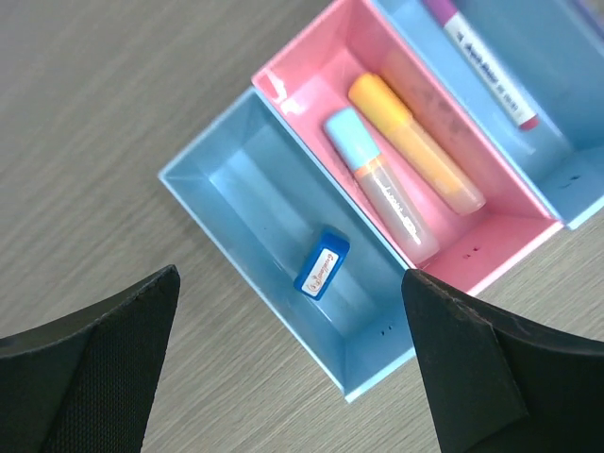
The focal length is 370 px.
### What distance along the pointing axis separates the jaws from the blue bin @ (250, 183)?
~0.118 metres

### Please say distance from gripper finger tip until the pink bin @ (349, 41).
~0.174 metres

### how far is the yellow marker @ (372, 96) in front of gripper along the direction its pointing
~0.140 metres

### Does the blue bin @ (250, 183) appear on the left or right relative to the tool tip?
left

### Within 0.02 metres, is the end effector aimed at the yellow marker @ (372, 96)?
no

